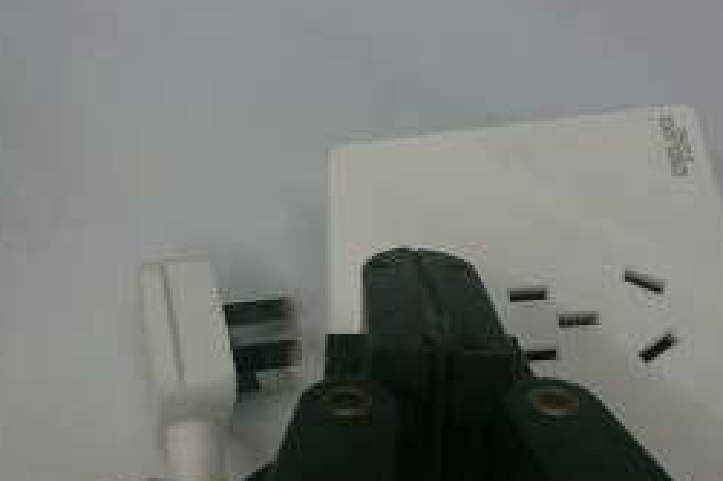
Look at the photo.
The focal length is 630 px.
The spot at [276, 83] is 0.0 in above the table.
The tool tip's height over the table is 1.7 in.
